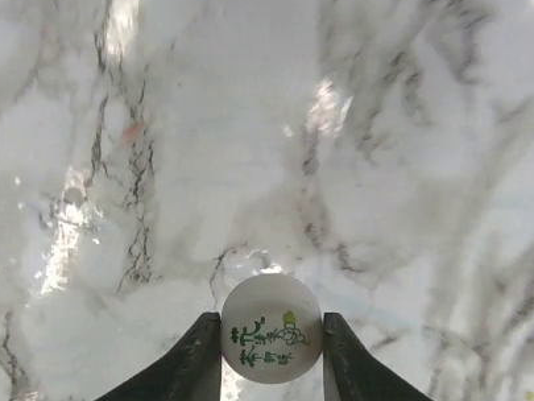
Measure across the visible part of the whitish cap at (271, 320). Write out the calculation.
Actual size ~ 3.1 cm
Endpoints: (271, 273), (271, 383)
Apparent size = 383 - 273 = 110 px
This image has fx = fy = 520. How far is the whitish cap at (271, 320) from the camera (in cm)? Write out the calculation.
Depth = focal length * actual size / apparent size = 520 * 3.1 / 110 = 14.7 cm
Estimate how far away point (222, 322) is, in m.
0.14
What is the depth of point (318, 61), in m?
0.23
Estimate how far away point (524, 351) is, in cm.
27.7
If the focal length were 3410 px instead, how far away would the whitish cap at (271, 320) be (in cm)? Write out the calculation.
Depth = focal length * actual size / apparent size = 3410 * 3.1 / 110 = 96.1 cm
